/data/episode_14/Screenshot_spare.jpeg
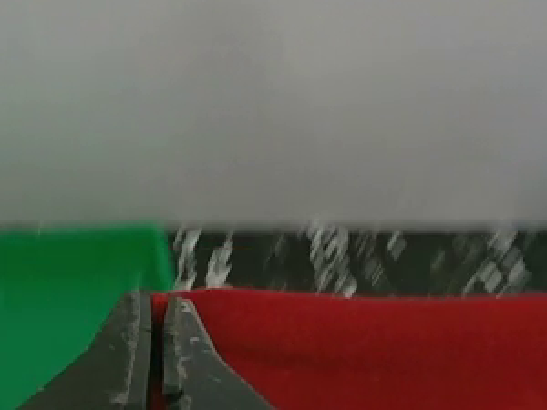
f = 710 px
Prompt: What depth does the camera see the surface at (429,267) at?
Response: 85.1 cm

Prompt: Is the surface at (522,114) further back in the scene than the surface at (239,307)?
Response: Yes

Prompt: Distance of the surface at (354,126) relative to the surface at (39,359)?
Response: 40.6 cm

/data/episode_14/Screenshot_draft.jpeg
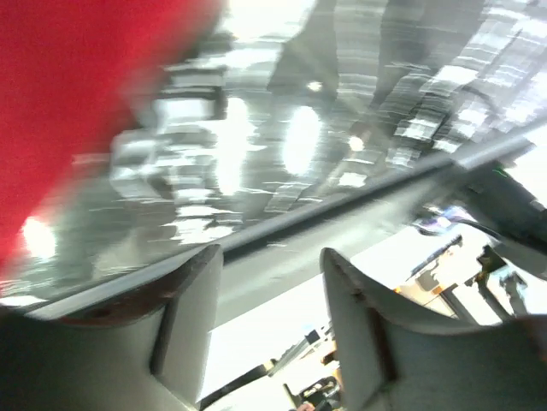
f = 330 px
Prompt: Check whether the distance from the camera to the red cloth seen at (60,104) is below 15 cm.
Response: Yes

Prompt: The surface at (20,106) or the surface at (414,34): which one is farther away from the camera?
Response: The surface at (414,34)

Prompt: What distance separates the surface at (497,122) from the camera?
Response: 30.8 cm

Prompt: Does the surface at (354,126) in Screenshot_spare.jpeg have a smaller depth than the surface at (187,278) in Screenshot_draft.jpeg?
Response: No

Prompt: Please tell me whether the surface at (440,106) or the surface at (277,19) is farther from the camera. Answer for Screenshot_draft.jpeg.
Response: The surface at (440,106)

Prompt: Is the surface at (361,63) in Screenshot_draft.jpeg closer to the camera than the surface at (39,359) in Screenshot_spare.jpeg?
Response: Yes

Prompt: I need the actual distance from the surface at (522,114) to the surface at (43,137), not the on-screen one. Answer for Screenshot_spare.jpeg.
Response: 50.8 cm

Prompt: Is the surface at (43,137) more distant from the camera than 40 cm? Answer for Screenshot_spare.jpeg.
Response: Yes

